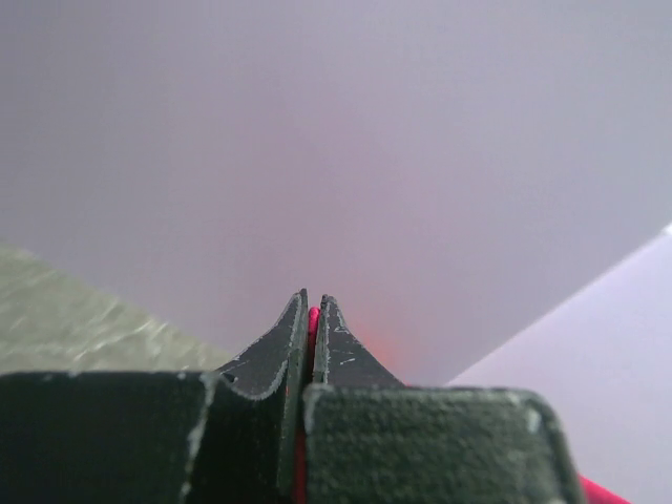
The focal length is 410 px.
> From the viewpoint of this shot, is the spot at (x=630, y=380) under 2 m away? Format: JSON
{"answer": true}
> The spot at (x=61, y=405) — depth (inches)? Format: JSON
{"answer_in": 1.3}
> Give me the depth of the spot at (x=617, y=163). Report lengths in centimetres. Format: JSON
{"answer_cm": 76.9}
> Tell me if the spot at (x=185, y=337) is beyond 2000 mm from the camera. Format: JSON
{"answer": false}
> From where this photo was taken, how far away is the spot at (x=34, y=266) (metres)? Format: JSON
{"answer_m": 0.673}
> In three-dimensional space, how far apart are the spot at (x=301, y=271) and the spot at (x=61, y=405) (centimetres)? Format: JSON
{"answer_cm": 77.3}
